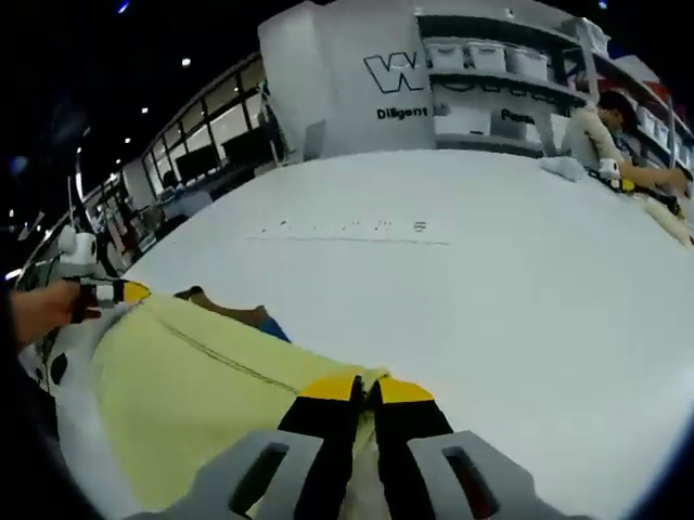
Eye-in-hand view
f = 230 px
### Now determine: the spot at (184, 286) or the spot at (425, 341), which is farther from the camera?
spot at (184, 286)

### Which of the spot at (524, 276) or the spot at (238, 95) is the shorter distance from the camera?
spot at (524, 276)

### how far is it the spot at (503, 159) to the spot at (258, 242)
Answer in cm.
66.6

### Is the spot at (258, 242) farther from the camera than the spot at (503, 159)?
No

